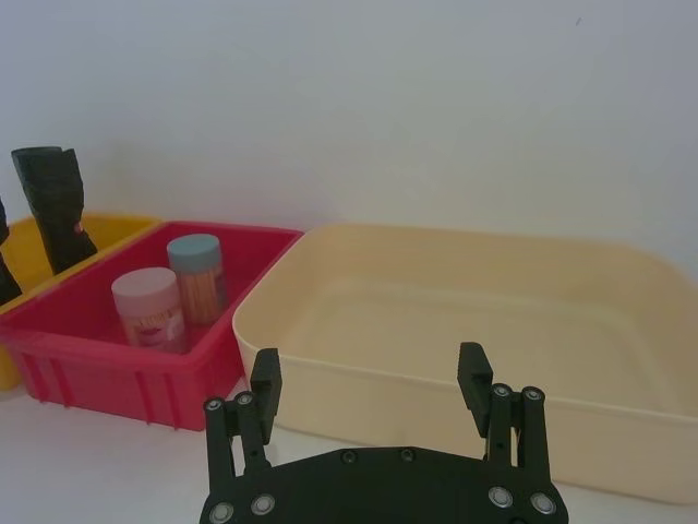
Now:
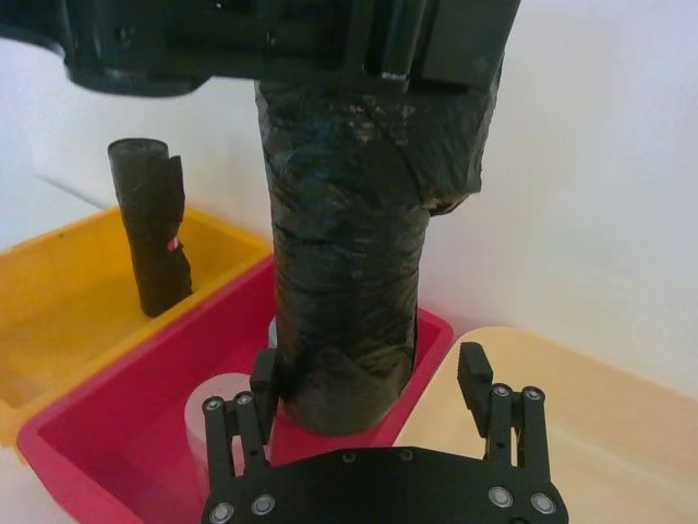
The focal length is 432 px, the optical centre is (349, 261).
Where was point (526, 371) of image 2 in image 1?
[361, 252]
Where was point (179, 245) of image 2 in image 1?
[84, 230]
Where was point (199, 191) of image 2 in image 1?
[91, 197]
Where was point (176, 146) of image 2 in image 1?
hidden
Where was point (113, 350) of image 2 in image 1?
[45, 282]
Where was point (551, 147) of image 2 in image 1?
[324, 91]
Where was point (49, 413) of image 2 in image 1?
[4, 315]
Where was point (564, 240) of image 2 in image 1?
[352, 150]
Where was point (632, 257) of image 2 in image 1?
[391, 148]
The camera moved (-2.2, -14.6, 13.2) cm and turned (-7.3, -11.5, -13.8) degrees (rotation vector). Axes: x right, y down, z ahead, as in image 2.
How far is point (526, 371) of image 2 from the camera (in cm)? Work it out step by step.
Match in image 1: (361, 252)
Lens distortion: small
Without the rotation = (361, 252) rotated by (7.3, 11.5, 13.8) degrees = (458, 210)
Parallax in y = 210 − 371 = -161 px
Pixels from centre = 210 − 261 = -51 px
Depth = (focal length × move down − pixels from centre × move ahead) / parallax = (432 × (-14.6) − (-51) × 13.2) / (-161) = (-6307.2 − (-673.2)) / (-161) = -5634 / (-161) = 35.0 cm
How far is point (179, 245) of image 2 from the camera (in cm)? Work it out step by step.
Match in image 1: (84, 230)
Lens distortion: small
Without the rotation = (84, 230) rotated by (7.3, 11.5, 13.8) degrees = (206, 131)
Parallax in y = 131 − 245 = -114 px
Pixels from centre = 131 − 261 = -130 px
Depth = (focal length × move down − pixels from centre × move ahead) / parallax = (432 × (-14.6) − (-130) × 13.2) / (-114) = (-6307.2 − (-1716)) / (-114) = -4591.2 / (-114) = 40.3 cm
